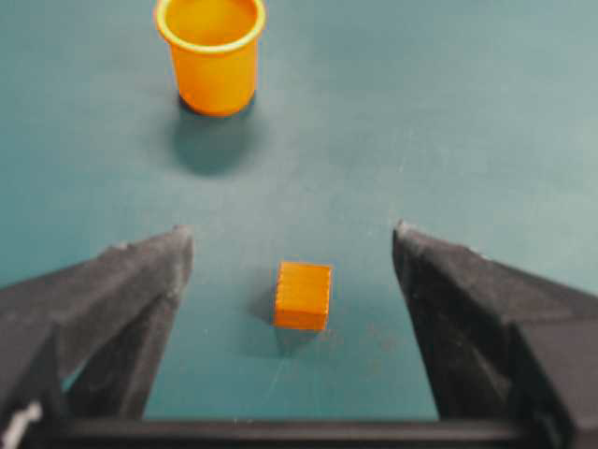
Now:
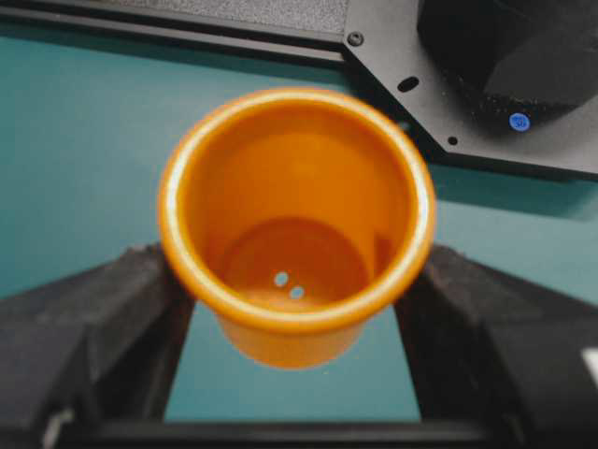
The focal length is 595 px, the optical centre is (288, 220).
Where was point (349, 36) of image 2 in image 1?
out of view
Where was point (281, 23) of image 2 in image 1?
out of view
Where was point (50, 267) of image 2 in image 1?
[29, 14]
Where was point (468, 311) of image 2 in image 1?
on the gripper
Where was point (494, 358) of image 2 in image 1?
on the gripper
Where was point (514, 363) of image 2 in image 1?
on the gripper
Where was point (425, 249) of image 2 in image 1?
moved
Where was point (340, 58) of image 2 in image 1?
out of view
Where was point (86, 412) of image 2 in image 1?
on the gripper
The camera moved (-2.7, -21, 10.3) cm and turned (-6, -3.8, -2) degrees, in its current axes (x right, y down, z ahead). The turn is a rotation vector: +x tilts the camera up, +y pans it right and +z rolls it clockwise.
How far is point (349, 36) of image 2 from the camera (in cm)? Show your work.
Match in image 1: out of view, so can't triangulate
Depth ~ 31.5 cm
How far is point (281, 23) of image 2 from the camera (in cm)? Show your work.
Match in image 1: out of view, so can't triangulate
Depth ~ 32.9 cm
